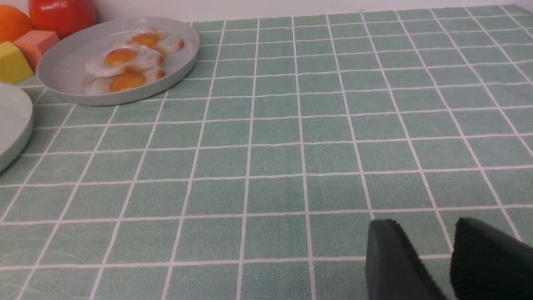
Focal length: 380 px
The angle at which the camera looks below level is 42 deg.
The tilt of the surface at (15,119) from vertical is 81 deg.
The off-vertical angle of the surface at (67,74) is 83 deg.
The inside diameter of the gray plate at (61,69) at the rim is 6.9 inches.
